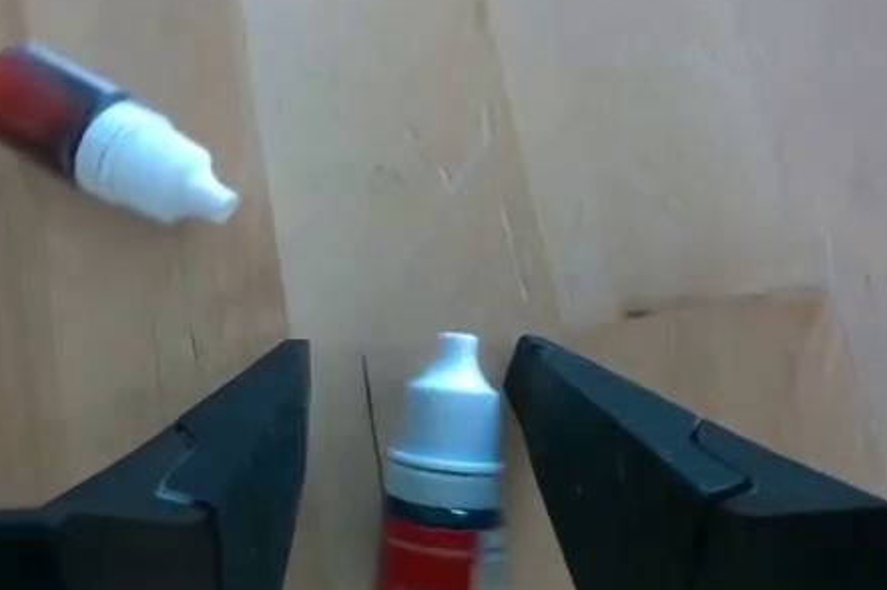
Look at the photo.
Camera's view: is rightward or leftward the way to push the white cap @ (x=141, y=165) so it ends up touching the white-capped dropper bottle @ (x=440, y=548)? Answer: Rightward
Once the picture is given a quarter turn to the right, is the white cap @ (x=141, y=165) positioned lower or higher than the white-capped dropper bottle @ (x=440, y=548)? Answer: Higher
